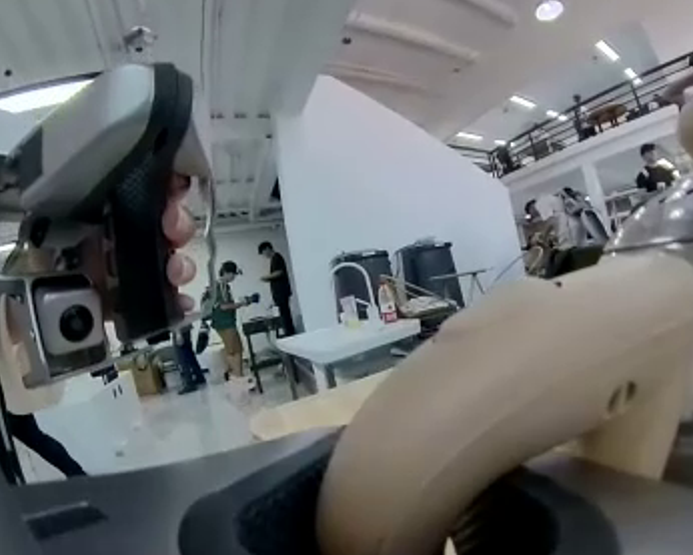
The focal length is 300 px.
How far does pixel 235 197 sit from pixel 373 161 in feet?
8.521

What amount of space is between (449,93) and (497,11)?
2.441m

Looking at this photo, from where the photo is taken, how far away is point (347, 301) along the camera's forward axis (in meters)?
1.761

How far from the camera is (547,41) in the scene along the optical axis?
417.9cm

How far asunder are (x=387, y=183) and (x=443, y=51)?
13.936 feet

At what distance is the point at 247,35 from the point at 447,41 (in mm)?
5051

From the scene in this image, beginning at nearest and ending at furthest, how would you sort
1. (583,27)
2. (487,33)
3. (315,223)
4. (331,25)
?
(331,25)
(315,223)
(583,27)
(487,33)

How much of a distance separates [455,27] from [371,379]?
6545 millimetres

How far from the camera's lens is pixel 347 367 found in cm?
121.2

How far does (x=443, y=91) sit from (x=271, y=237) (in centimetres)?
543.6

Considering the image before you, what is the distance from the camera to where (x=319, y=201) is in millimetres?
2993

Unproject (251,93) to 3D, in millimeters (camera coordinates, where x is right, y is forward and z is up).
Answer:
(-918, 2547, 1680)

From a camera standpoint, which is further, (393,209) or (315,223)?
(393,209)

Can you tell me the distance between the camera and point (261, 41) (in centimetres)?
193.3

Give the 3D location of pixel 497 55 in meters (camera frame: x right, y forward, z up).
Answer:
(3.077, 5.131, 4.861)

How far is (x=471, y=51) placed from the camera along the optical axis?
17.086 feet

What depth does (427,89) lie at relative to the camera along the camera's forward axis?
6645 mm

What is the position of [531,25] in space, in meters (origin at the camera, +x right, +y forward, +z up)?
(3.422, 4.213, 5.054)

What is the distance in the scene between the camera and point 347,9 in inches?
57.93

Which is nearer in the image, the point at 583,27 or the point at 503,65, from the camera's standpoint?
the point at 583,27

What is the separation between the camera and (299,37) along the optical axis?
1.820m

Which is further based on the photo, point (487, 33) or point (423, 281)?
point (487, 33)

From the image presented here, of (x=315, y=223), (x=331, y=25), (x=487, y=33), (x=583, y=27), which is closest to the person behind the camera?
(x=331, y=25)
